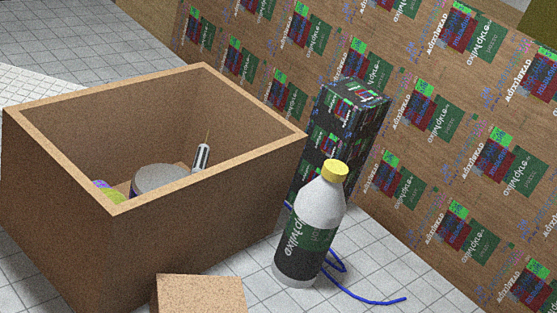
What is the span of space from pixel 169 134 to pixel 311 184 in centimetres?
25.2

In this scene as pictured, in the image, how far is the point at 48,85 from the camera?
0.985 m

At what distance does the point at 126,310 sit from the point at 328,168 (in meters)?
0.281

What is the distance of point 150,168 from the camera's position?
2.533 feet

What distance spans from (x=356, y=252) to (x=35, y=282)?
0.437 m

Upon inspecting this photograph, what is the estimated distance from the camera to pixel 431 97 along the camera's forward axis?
1109 mm

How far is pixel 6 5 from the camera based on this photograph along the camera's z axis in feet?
3.953

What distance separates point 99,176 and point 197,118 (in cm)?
16.5

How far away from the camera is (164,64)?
46.57 inches

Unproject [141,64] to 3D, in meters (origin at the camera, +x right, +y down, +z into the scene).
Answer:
(-0.261, -0.175, 1.158)

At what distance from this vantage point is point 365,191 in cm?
126.6

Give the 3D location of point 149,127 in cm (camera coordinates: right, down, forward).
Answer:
(-17.7, -4.0, 83.8)

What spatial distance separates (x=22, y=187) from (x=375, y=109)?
45.7cm

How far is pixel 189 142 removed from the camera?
3.003 ft

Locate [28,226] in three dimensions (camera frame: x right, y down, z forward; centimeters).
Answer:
(-28.4, 8.0, 68.7)

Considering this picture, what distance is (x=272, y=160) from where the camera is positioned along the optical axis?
743 millimetres

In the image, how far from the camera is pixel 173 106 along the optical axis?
850 mm

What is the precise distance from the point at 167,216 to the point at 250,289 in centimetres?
18.9
